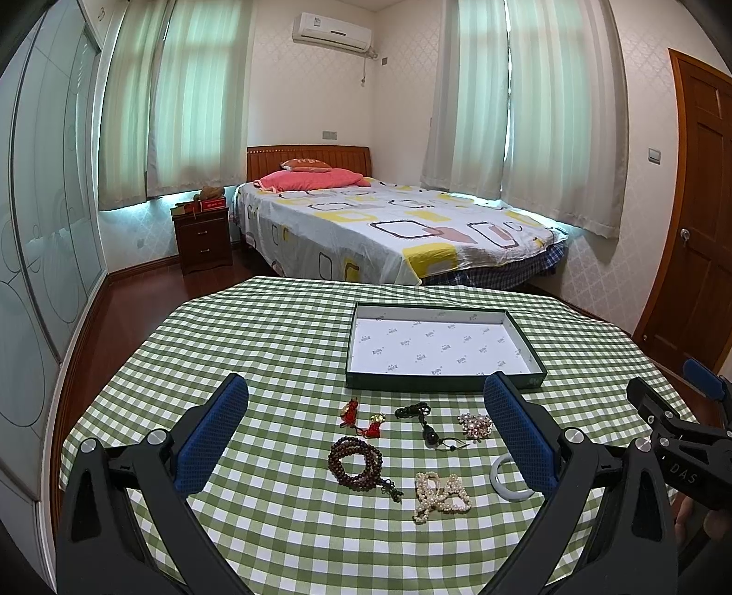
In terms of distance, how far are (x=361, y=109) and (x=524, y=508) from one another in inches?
129.87

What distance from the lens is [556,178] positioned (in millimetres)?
1372

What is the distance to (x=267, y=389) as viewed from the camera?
0.40 meters

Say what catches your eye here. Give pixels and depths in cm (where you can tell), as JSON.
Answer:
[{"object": "nightstand", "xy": [202, 238], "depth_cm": 190.9}, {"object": "bed", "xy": [390, 229], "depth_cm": 97.7}, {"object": "empty dark-green box tray", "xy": [444, 383], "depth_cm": 39.4}, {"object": "red charm", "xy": [350, 415], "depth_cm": 35.2}, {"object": "green checked cloth", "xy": [274, 349], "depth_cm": 47.9}, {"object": "glass wardrobe", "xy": [37, 229]}]

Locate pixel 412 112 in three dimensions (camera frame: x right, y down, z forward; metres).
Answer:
(0.433, -1.723, 2.244)

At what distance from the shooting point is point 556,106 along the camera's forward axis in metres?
1.19

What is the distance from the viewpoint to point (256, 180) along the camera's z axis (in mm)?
2103

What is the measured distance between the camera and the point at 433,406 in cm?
38.1

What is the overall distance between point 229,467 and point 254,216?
5.804 feet

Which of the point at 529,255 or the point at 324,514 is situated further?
the point at 529,255

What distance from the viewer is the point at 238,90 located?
5.668 ft

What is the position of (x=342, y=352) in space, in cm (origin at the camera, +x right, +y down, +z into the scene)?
(-4.1, 9.5, 48.9)

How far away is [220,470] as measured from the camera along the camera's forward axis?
26.1 centimetres

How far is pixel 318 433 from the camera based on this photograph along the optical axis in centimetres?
33.3

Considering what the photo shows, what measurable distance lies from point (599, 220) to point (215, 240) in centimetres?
267.0

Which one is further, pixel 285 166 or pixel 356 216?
pixel 285 166

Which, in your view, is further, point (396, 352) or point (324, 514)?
point (396, 352)

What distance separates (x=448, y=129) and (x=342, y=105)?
4.078 ft
